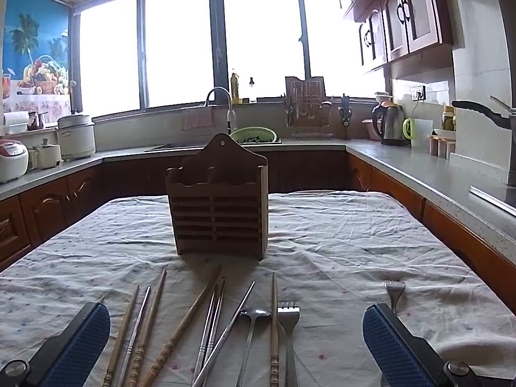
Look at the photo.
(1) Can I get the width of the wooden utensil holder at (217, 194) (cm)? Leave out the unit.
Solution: 15.1
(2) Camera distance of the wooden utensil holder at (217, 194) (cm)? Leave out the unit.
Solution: 43.9
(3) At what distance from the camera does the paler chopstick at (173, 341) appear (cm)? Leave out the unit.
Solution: 28.0
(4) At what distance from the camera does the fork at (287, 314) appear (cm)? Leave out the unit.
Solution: 29.8
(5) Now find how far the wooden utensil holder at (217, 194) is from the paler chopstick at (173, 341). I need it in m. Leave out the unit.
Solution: 0.225
